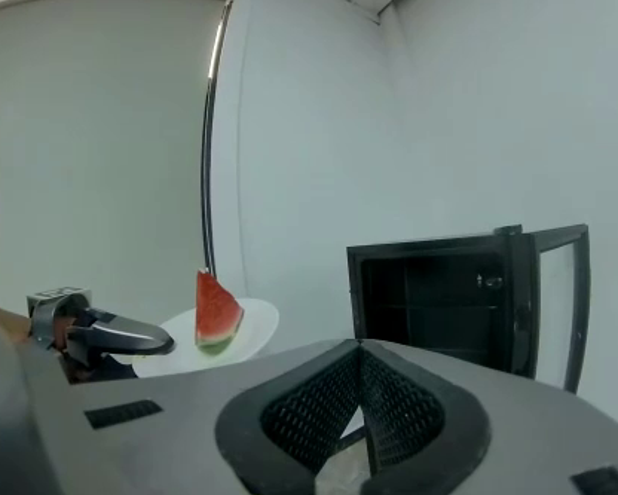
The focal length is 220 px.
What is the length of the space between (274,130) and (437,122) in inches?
32.73

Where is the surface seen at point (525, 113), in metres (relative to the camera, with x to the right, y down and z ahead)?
(0.886, -0.572, 0.574)

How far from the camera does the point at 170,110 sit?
900 mm

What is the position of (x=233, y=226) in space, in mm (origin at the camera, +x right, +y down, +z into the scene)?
(-268, -72, 806)

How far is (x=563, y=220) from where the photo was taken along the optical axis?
52.2cm

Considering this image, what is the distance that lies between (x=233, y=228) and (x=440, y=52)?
137.9 centimetres

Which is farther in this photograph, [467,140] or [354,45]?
[354,45]

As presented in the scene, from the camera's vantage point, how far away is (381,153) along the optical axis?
1.093 m

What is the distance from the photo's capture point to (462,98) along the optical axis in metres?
0.804

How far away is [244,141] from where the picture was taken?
828 mm

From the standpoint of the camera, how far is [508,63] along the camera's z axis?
56.3cm

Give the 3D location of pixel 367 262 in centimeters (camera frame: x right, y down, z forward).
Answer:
(14.0, 3.7, 52.6)

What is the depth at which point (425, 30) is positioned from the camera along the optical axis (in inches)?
34.16

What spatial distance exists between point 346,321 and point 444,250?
683 millimetres

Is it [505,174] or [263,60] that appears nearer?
[505,174]

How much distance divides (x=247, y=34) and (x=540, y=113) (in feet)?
4.444

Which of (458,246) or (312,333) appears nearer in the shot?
(458,246)

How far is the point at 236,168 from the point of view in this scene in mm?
812

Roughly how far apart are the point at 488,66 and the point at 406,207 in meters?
0.863

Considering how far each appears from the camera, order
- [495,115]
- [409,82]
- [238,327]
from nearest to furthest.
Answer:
[238,327] < [495,115] < [409,82]

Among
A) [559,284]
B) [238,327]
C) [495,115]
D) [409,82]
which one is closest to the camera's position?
[238,327]

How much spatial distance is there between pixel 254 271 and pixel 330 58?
44.87 inches

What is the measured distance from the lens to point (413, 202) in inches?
44.87
